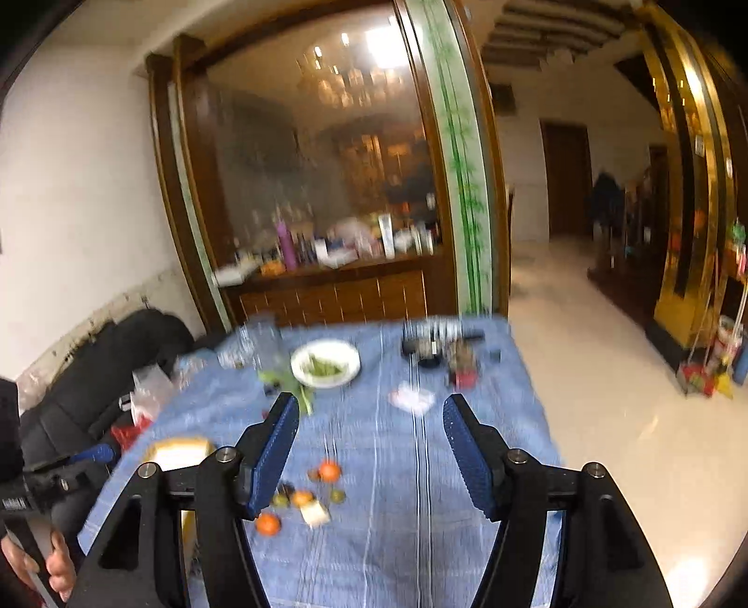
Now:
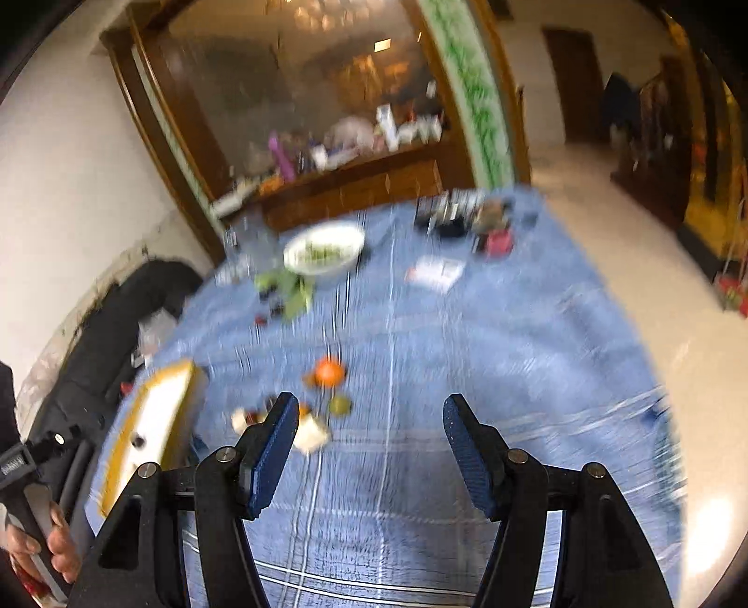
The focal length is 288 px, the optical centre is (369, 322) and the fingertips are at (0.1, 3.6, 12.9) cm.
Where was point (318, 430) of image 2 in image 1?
[320, 511]
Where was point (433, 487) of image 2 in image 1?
[402, 553]
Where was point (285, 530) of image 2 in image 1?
[294, 577]
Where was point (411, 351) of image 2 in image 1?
[390, 462]
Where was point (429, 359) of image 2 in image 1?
[403, 469]
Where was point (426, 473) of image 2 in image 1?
[398, 544]
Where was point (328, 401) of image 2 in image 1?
[328, 492]
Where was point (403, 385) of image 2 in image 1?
[383, 485]
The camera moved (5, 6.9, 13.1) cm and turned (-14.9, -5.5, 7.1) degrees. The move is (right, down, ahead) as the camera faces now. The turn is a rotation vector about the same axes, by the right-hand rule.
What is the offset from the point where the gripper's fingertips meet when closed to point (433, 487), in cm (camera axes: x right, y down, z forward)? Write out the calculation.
In image 1: (402, 553)
Lens distortion: too large to triangulate
Depth ≈ 21.7 cm
Right of the camera ≈ 5.6 cm
Down from the camera ≈ 14.3 cm
Offset = (right, down, depth) - fingertips = (5.6, 14.3, 21.7) - (0.1, 3.6, 12.9) = (5.5, 10.7, 8.8) cm
Between the fingers? no
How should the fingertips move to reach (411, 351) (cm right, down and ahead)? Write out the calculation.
In image 1: (390, 462)
Lens distortion: too large to triangulate
Depth ≈ 34.1 cm
Right of the camera = (x - centre x) * depth / focal length = (411 - 369) * 34.1 / 288 = 5.0 cm
Down from the camera = (y - centre y) * depth / focal length = (351 - 322) * 34.1 / 288 = 3.4 cm
Offset = (right, down, depth) - fingertips = (5.0, 3.4, 34.1) - (0.1, 3.6, 12.9) = (4.9, -0.2, 21.2) cm
Between the fingers? no
